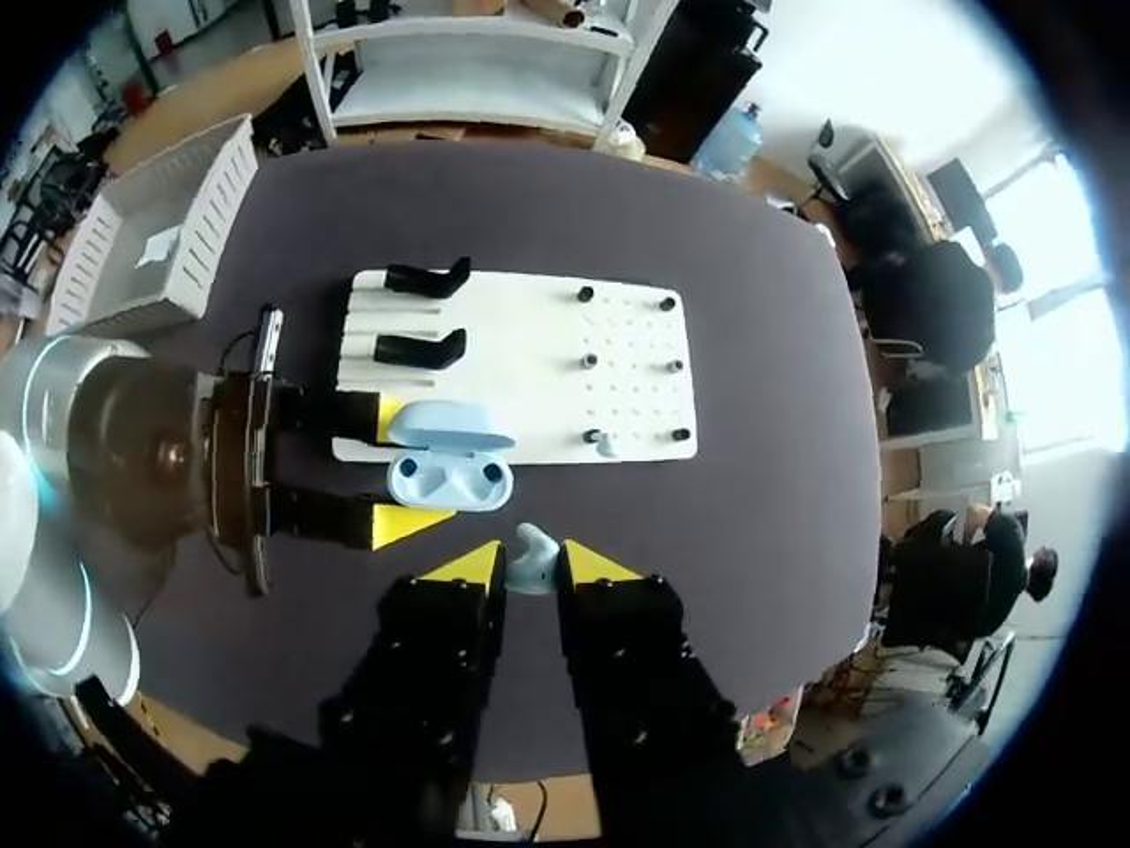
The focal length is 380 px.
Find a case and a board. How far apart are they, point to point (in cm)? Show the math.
Case: at (452, 477), depth ≈ 14.1 cm
Board: at (530, 327), depth ≈ 29.6 cm
Difference across the image ≈ 9.7 cm
Depth difference = 29.6 - 14.1 = 15.5 cm
Straight-line distance = √(difference across the image² + depth difference²) = √(9.7² + 15.5²) = 18.3 cm
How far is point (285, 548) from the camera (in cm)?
23.3
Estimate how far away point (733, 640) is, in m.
0.287
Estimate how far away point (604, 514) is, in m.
0.287
